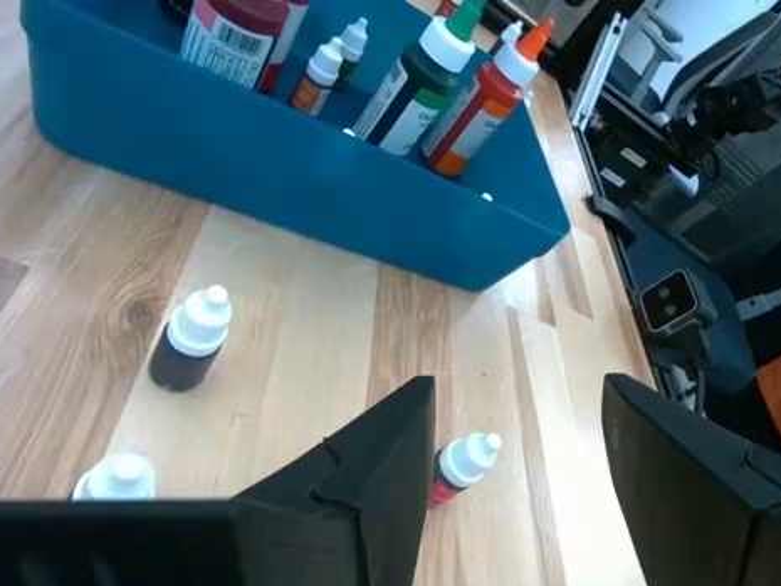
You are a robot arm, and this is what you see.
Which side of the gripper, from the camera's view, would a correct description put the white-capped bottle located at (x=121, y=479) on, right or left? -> left
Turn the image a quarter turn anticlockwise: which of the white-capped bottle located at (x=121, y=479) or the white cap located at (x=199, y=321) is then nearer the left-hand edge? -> the white cap
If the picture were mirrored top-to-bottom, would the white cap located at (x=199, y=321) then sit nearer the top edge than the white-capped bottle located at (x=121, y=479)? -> no
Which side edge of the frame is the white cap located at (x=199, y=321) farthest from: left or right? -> right
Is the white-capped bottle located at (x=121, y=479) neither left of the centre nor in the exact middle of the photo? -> no
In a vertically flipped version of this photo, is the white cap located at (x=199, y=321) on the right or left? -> left
